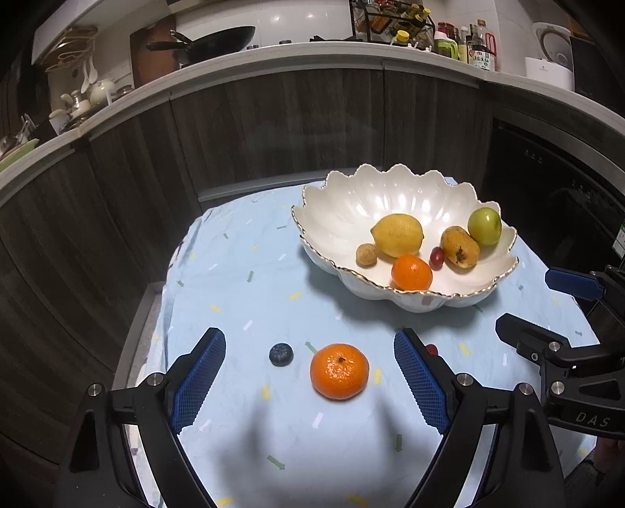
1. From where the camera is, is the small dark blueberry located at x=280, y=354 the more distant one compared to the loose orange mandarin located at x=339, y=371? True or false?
True.
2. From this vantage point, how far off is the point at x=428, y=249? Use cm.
The camera is 29.3 cm from the point at x=428, y=249.
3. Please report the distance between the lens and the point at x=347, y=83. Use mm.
Close to 492 mm.
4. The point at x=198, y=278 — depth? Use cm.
That's 28.7 cm.
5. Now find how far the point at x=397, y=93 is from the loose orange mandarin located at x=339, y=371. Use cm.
I'd say 69.3 cm.
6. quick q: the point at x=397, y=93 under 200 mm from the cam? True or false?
False.
